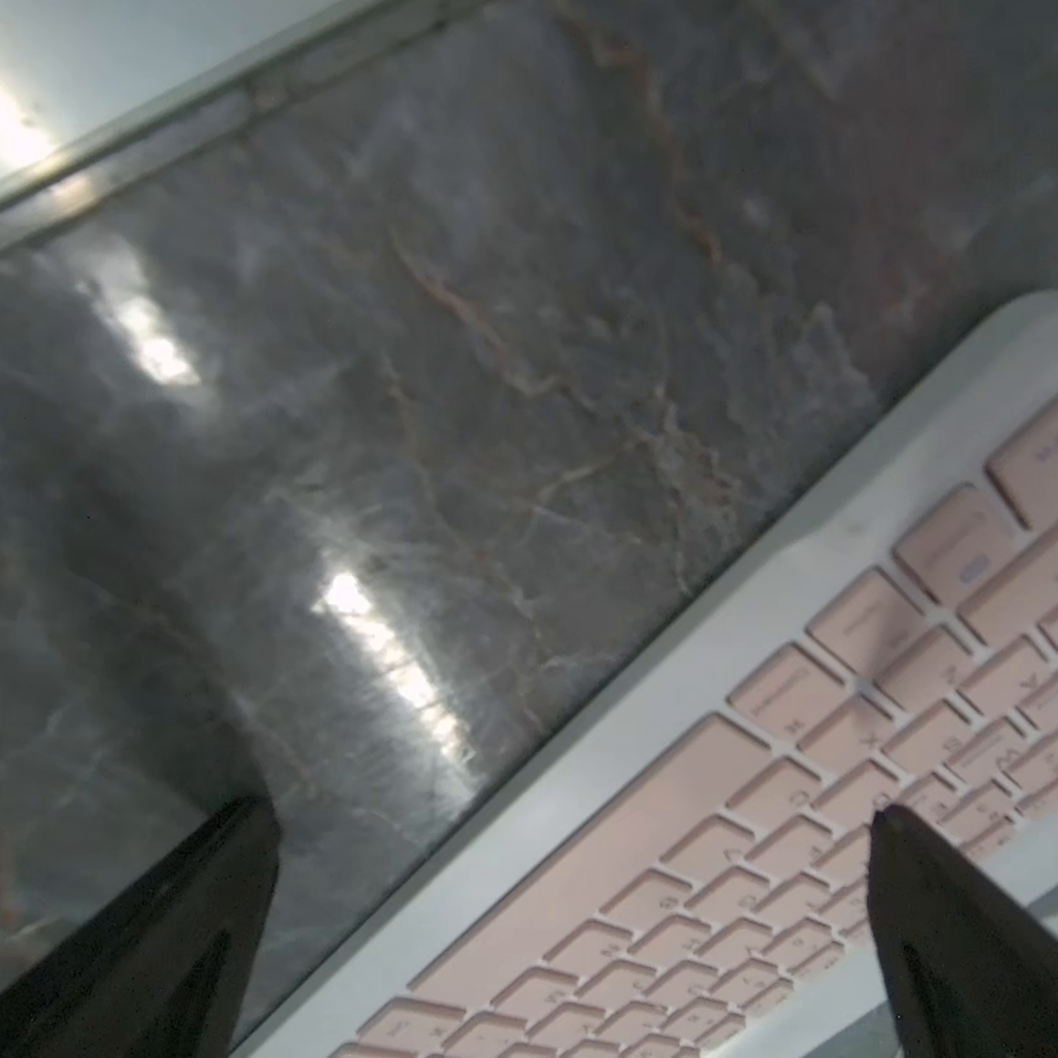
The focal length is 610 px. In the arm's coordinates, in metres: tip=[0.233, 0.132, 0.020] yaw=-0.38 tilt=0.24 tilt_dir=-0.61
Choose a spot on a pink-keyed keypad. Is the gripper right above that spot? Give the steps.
Pink-keyed keypad: pixel (998, 664)
Where the gripper would land: (557, 809)
Gap right in the image ≈ 0.078 m
Gap up in the image ≈ 0.015 m
Image right, in the arm's axes = (cos(yaw), sin(yaw)) = (cos(-0.38), sin(-0.38)) = (0.929, -0.371)
Image up, in the arm's axes = (-sin(yaw), cos(yaw)) = (0.371, 0.929)
Move = gap right × image right + gap up × image up = 0.078 × (0.929, -0.371) + 0.015 × (0.371, 0.929) = (0.078, -0.015) m
Target = tip + move = (0.233, 0.132) + (0.078, -0.015) = (0.311, 0.117) m
Length of the move = √(0.078² + (-0.015)²) = 0.079 m
Lined up (within 0.02 m)? 0.079 ≥ 0.02, so no
